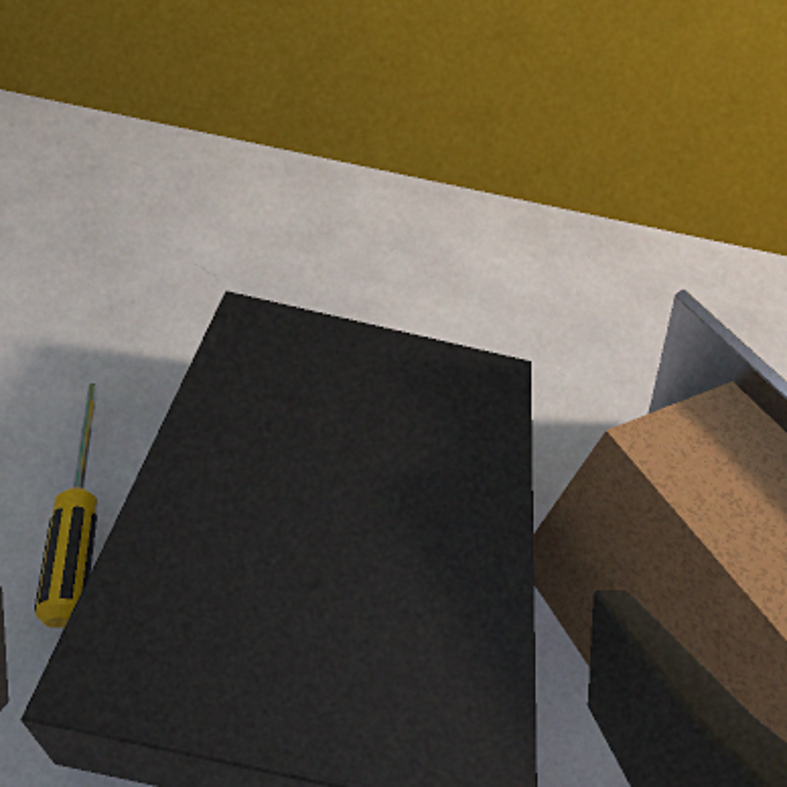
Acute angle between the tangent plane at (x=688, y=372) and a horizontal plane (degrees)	63
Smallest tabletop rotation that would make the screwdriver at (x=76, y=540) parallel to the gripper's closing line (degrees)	81
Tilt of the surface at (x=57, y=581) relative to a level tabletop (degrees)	6
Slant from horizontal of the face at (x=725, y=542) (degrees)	0
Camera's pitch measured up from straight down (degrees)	42
